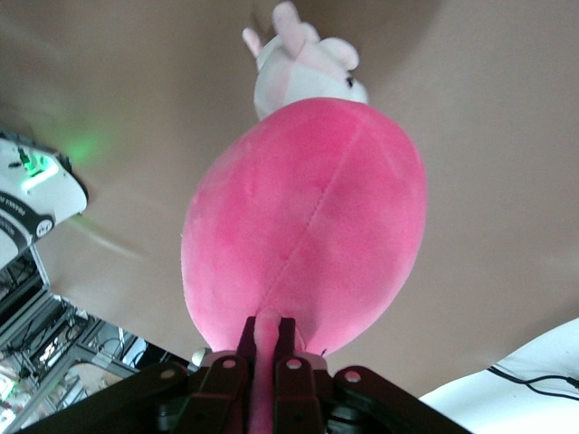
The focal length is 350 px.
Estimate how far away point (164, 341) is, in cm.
122.2
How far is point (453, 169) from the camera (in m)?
0.46
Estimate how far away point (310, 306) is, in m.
0.15
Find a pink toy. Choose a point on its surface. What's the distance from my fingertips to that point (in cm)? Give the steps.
Where the fingertips would meet: pixel (270, 353), depth ≈ 16.4 cm
Pink toy: pixel (304, 221), depth ≈ 15.7 cm
Forward = object depth - fingertip depth = 15.7 - 16.4 = -0.7 cm
Right of the fingertips ≈ 1.6 cm
Down from the fingertips ≈ -6.2 cm
Distance = √(forward² + right² + down²) = √((-0.7)² + 1.6² + (-6.2)²) = 6.4 cm
